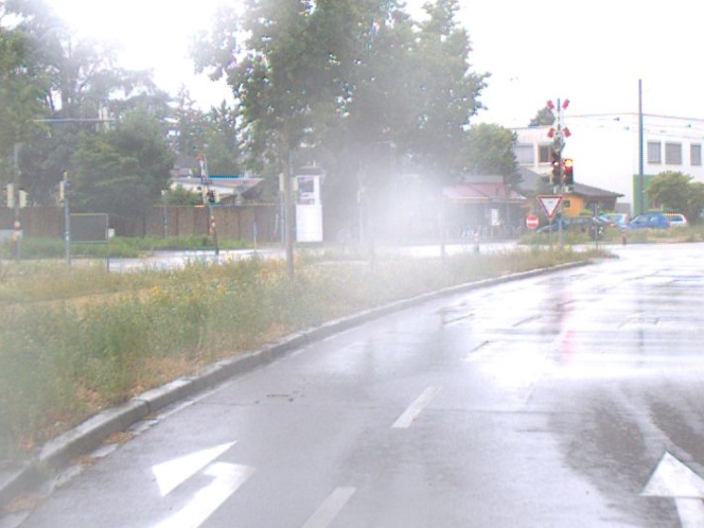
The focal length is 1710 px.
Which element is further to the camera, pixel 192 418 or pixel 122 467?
pixel 192 418

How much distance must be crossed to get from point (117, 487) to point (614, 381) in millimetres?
7519

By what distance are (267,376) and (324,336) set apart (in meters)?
5.21

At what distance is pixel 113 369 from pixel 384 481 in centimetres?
370

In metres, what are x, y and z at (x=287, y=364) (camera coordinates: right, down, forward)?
(-0.69, 1.02, 18.36)

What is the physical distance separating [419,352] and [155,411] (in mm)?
6857

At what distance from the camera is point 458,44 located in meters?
39.9

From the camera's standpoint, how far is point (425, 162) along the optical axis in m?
40.7

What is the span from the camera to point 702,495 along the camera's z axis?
32.5 feet

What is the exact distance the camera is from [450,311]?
36.5 m

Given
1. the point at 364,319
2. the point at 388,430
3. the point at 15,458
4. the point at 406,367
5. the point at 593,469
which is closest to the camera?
the point at 15,458

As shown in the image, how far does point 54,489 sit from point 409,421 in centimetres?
412

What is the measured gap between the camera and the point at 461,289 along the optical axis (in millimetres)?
35928

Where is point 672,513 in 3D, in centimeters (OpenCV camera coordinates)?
(176, 130, 936)

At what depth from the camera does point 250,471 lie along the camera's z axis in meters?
10.7

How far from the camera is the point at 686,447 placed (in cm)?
1200

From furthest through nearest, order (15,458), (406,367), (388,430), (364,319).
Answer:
(364,319), (406,367), (388,430), (15,458)

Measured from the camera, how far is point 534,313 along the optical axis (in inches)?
2090

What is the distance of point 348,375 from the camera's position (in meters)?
17.2

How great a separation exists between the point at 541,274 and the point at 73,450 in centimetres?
3608

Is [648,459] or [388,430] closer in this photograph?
[648,459]

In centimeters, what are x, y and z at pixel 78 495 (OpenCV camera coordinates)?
(-156, 126, 986)
